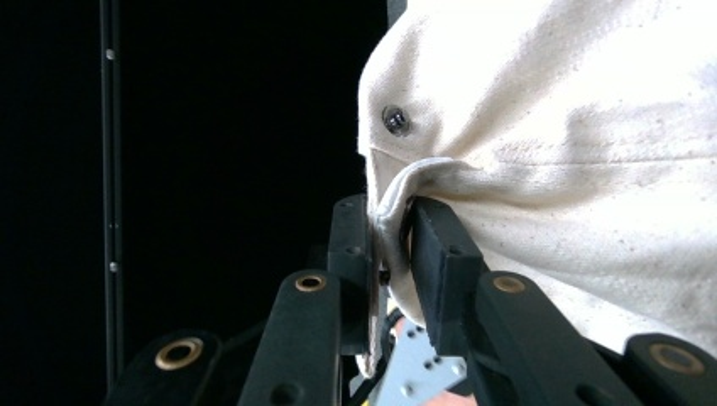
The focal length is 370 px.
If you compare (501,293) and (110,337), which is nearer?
(501,293)

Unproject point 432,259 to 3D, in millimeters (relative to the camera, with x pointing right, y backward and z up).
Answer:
(18, -87, -14)

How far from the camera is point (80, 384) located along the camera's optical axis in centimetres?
92.8

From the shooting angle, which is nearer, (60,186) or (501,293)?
(501,293)

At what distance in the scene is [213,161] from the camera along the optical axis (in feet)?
3.307

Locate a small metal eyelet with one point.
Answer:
(393,119)

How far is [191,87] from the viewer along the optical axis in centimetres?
95.3

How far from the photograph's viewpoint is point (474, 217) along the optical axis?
15.8cm

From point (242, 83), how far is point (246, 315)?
26.87 inches

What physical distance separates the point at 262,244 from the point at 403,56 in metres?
1.072

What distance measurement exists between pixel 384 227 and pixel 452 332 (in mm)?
32

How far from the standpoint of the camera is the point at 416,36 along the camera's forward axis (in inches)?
4.03

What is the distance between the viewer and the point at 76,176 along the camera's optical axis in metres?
0.862

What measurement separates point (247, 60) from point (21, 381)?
96.9cm

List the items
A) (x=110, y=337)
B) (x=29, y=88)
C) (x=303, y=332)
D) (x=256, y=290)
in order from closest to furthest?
(x=303, y=332) < (x=29, y=88) < (x=110, y=337) < (x=256, y=290)

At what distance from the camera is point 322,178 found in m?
1.188

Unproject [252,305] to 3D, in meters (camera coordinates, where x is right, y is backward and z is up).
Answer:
(-0.323, -1.128, -0.316)

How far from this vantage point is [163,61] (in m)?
0.912
